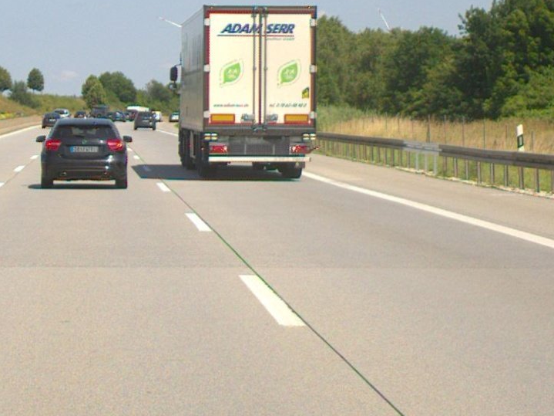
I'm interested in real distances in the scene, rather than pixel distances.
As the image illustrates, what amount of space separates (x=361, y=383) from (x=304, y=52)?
147 ft

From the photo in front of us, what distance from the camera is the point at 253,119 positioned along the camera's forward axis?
59783mm

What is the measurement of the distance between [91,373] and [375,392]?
189 centimetres

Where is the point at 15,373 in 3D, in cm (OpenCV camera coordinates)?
(-155, 98, 1559)

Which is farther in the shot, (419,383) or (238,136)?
(238,136)

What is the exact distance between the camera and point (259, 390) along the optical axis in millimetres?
14765

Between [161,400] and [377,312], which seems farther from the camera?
[377,312]

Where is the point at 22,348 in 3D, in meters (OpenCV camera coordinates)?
(-1.67, 0.91, 17.30)

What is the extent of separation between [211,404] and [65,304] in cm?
724

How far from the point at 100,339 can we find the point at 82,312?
210 centimetres

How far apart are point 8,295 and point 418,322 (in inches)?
162

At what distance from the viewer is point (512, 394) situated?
48.3 ft

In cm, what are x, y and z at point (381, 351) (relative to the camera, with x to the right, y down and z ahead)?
(67, 92, 1717)

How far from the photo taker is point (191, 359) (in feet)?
54.6

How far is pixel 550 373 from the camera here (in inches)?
626

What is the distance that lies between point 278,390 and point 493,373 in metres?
1.68

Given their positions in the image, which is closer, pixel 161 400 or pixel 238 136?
pixel 161 400

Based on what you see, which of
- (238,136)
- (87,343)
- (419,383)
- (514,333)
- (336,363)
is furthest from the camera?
(238,136)

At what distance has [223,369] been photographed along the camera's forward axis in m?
16.1

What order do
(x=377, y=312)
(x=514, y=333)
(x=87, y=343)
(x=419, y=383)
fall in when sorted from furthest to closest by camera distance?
(x=377, y=312)
(x=514, y=333)
(x=87, y=343)
(x=419, y=383)

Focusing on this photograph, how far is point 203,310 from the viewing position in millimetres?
20762

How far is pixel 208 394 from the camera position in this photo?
14614mm

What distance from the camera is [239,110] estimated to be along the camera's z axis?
59.5 meters
